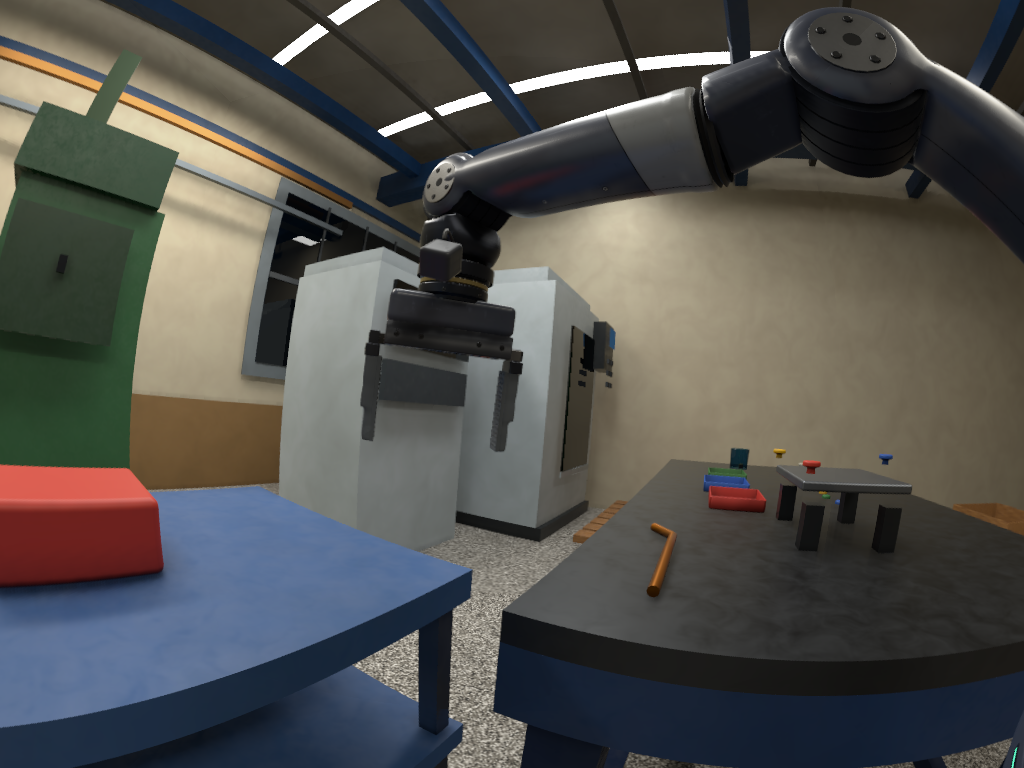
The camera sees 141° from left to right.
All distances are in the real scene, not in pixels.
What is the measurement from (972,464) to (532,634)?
585.3 cm

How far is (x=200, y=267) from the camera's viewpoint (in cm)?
324.3

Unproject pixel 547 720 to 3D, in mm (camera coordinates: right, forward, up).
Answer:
(48, 430, -450)

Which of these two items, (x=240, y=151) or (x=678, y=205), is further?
(x=678, y=205)

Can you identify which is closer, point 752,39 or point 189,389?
point 752,39

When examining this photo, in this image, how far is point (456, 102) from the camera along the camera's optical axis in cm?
401.5

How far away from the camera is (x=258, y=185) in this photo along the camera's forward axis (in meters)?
3.689

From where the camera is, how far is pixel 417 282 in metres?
2.735

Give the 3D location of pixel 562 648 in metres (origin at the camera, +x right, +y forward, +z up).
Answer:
(0.062, 0.436, -0.323)

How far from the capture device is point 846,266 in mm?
3642

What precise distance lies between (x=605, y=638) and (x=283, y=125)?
218.78 inches

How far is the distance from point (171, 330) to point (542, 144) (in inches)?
169.20

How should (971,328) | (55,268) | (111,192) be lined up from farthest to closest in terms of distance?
(971,328), (111,192), (55,268)

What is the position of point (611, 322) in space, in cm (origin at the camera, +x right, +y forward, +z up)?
(120.9, 493.4, 74.7)

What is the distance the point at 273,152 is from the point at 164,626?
205.06 inches

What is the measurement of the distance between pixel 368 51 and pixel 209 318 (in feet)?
10.147

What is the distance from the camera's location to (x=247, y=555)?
1.258 feet

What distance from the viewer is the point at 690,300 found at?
14.814 ft

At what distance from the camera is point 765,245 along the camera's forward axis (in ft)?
13.533

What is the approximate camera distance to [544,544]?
330.8 centimetres

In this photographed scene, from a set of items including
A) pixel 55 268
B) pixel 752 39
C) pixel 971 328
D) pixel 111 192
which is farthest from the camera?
pixel 971 328

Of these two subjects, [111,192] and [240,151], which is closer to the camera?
[111,192]

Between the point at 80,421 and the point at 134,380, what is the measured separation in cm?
231.6
